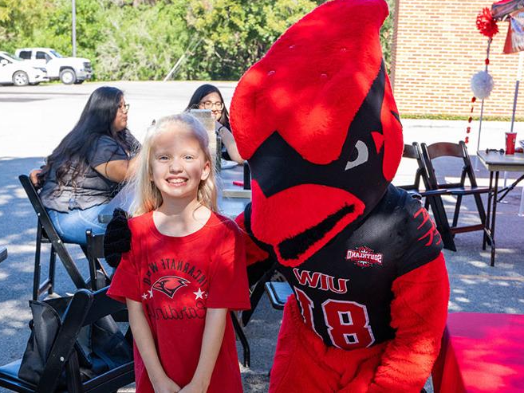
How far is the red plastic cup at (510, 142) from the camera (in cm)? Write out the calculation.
Opposite edges: (511, 132), (510, 154)
Real span ≈ 21.9 cm
Apparent span = sqrt((511 - 510)^2 + (154 - 132)^2) = 22 px
Focal length ≈ 650 px
Distance from the camera = focal length * real span / apparent span = 650 * 21.9 / 22 = 647.0 cm
